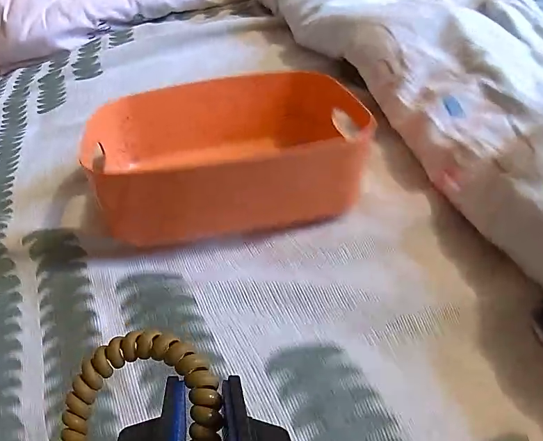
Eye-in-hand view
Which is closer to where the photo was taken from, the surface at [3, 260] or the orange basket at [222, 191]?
orange basket at [222, 191]
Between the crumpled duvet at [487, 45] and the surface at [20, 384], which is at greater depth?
crumpled duvet at [487, 45]
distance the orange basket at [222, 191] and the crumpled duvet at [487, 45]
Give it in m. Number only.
0.303
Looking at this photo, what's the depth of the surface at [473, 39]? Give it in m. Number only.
0.366
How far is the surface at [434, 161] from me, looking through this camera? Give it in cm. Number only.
32.5
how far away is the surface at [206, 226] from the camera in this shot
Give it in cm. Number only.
28.6
